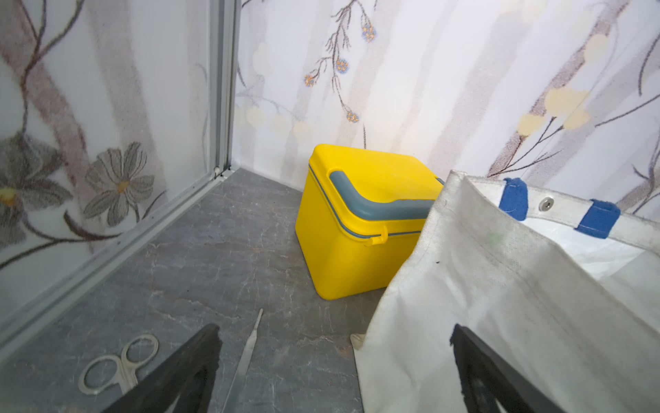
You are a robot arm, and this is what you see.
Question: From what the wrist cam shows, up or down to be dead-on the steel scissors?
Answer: Down.

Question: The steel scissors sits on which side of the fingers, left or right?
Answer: Left.

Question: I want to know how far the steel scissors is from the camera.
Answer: Roughly 7.7 inches.

